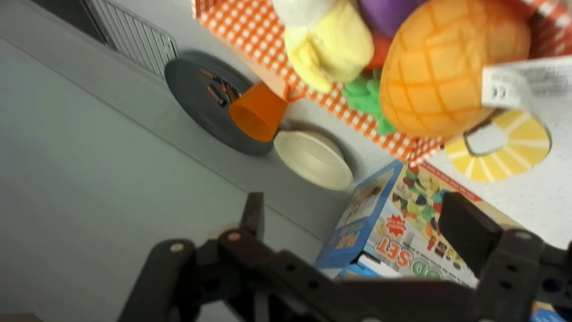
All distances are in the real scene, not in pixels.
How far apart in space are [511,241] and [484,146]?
153 millimetres

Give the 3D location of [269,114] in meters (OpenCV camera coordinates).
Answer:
(-0.025, -0.066, 0.464)

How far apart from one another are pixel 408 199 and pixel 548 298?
31.6cm

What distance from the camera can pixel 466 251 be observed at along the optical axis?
0.136 m

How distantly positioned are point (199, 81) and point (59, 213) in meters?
0.386

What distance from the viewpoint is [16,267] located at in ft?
2.004

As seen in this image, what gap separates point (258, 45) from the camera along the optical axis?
31.8 cm

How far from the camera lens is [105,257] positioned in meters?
0.630

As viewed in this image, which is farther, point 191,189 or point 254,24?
point 191,189

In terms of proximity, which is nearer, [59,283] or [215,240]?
[215,240]

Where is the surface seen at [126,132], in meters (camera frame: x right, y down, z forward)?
(-0.350, -0.063, 0.714)

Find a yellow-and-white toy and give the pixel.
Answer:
(333, 51)

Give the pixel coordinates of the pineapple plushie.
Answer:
[440, 84]

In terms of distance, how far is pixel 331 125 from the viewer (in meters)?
0.501

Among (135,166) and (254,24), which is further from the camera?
(135,166)

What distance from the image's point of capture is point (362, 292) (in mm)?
89

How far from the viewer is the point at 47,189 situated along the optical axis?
26.09 inches

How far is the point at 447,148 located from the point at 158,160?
586 mm

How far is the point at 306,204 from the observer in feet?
2.225

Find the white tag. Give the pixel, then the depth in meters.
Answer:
(507, 87), 0.179 meters
